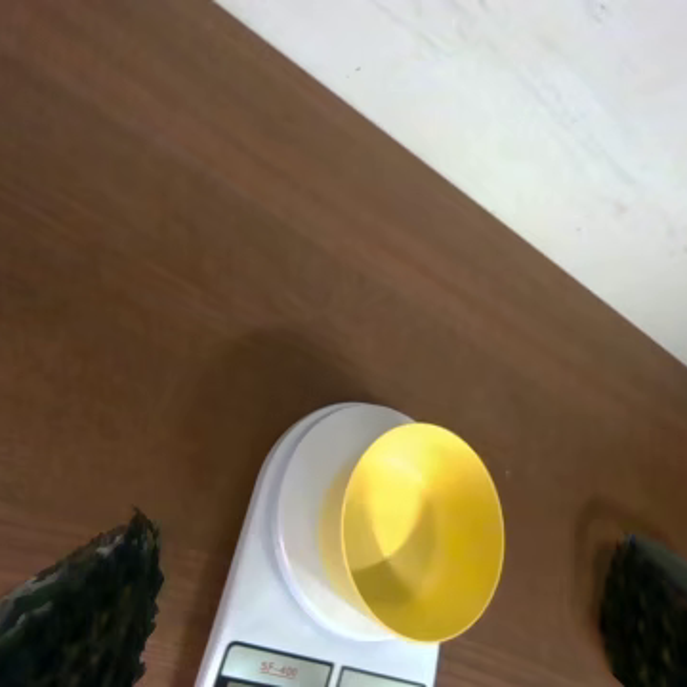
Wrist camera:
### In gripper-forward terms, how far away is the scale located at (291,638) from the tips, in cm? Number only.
16.6

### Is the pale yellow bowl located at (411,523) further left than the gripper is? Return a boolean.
False

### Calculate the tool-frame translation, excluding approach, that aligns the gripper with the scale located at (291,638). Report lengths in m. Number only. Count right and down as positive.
[-0.056, 0.226]

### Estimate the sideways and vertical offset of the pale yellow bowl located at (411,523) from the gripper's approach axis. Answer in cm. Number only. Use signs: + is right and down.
[1.2, 20.4]

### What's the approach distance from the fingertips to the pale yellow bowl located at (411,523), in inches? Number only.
9.2

